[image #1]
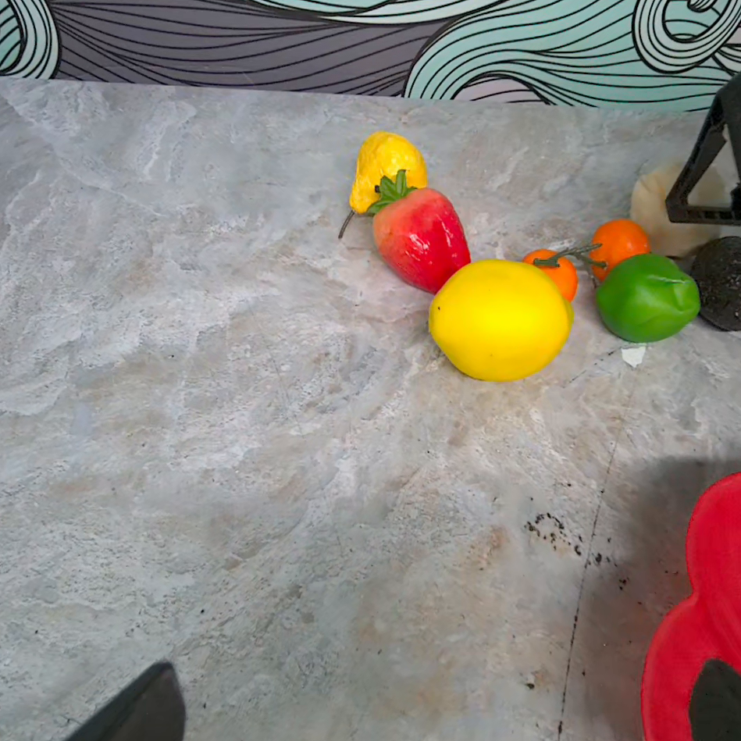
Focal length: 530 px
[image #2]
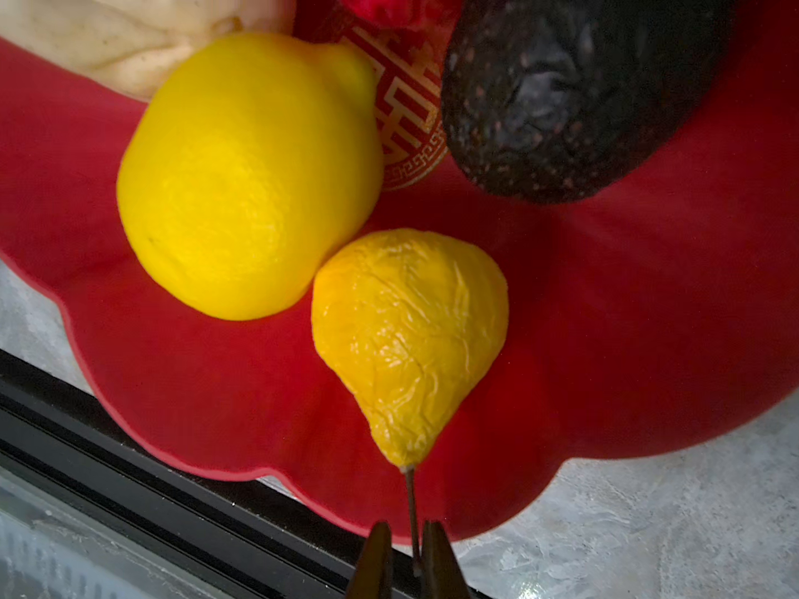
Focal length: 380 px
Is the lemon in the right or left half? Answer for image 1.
right
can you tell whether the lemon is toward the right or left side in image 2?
left
